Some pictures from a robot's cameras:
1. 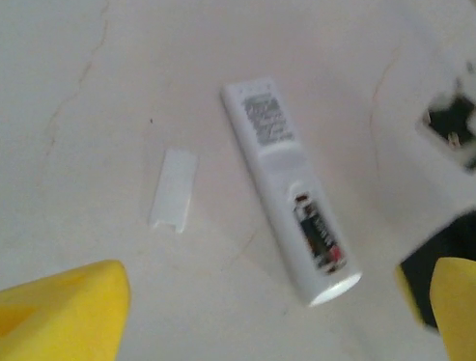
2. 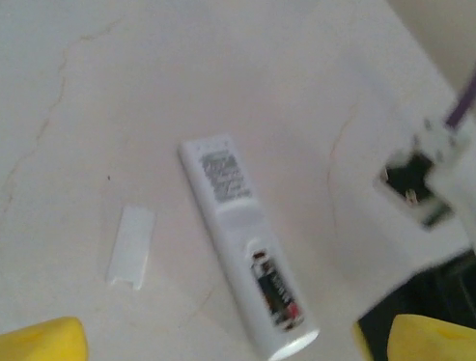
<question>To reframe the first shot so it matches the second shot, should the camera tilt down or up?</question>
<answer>up</answer>
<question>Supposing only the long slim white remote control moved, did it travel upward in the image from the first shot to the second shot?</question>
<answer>no</answer>
